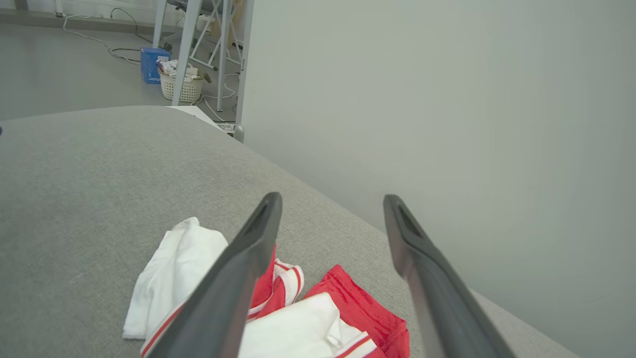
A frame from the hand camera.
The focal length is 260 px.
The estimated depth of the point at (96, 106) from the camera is 123.2cm.
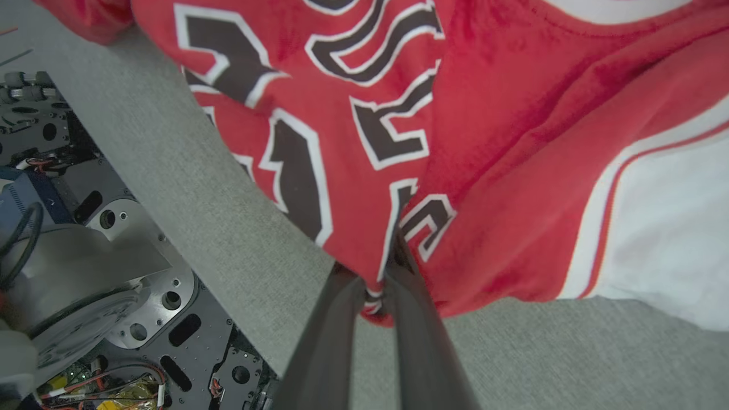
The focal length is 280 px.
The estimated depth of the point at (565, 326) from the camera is 11.8cm.
